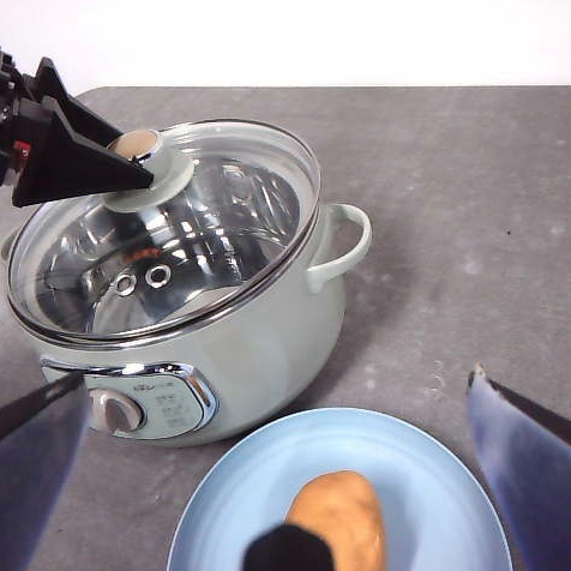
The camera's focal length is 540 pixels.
Operator: Sweeping your gaze from the left side of the picture, which of the potato located at (336,524) or the lidded steamer located at (246,332) would you notice later?
Robot: the potato
Operator: If the photo is cropped starting at the lower edge, would the lidded steamer located at (246,332) be removed before the potato located at (336,524)?
Robot: no
Operator: After rotating the image 360 degrees, does the lidded steamer located at (246,332) appear to the left of the potato located at (336,524)?
Robot: yes
Operator: Which of the potato located at (336,524) or the lidded steamer located at (246,332) leaves more empty space between itself and the top of the image?
Robot: the potato
